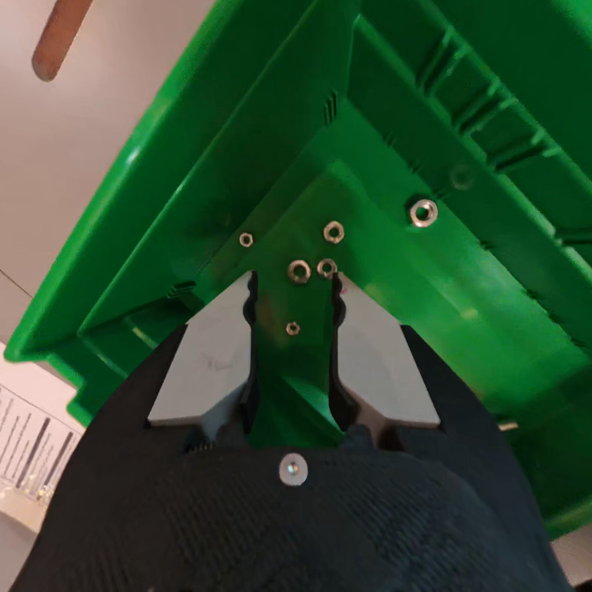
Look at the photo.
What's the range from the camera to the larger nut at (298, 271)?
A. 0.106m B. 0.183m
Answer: B
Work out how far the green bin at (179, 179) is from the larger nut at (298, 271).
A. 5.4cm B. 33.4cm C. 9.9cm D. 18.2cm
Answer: C
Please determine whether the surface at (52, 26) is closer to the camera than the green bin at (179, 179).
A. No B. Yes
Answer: A
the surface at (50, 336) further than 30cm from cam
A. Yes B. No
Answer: B
